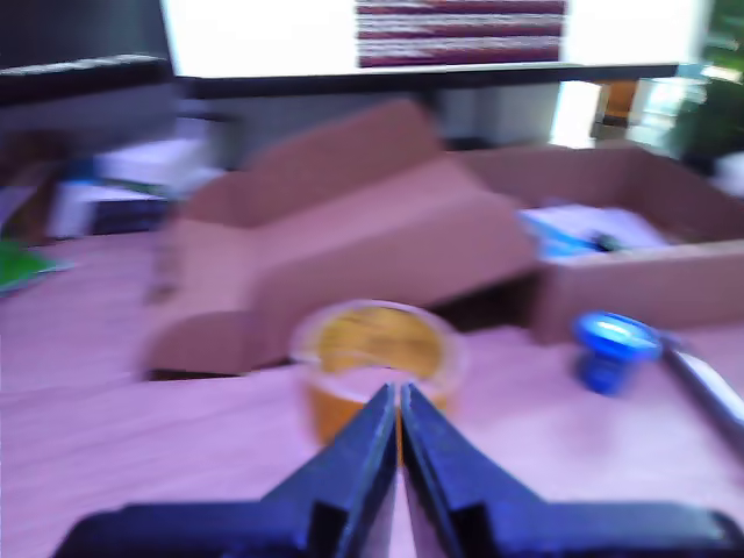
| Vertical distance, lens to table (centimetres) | 23.3 |
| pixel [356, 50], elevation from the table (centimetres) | 13.4 |
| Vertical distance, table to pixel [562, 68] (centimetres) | 11.5 |
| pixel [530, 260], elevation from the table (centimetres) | 6.8 |
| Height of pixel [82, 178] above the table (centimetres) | 4.0 |
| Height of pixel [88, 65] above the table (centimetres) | 13.0 |
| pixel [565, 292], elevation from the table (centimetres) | 4.5 |
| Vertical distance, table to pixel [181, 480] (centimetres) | 0.0 |
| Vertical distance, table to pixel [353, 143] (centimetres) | 7.9 |
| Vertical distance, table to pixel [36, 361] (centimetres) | 0.0 |
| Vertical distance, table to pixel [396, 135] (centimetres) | 8.5 |
